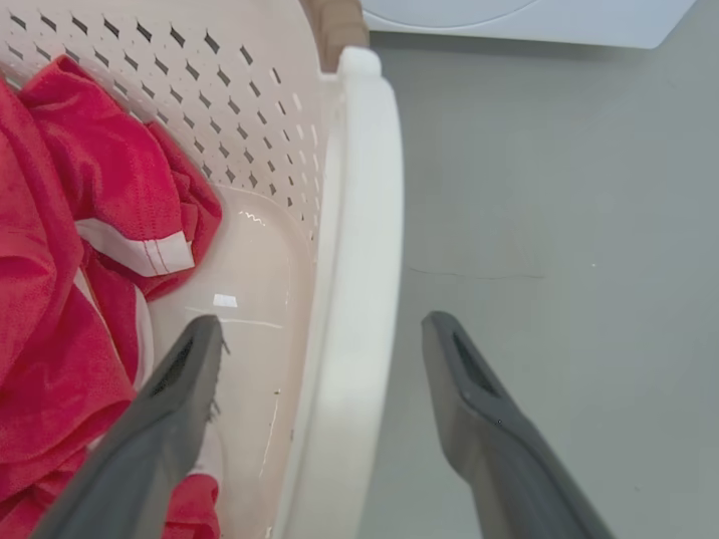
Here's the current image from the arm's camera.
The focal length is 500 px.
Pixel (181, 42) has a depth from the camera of 15.5cm.
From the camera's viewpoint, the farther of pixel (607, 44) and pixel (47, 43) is pixel (607, 44).
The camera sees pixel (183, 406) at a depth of 7.9cm.
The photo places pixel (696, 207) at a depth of 23.6cm.
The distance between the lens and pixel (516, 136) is 24.6cm.
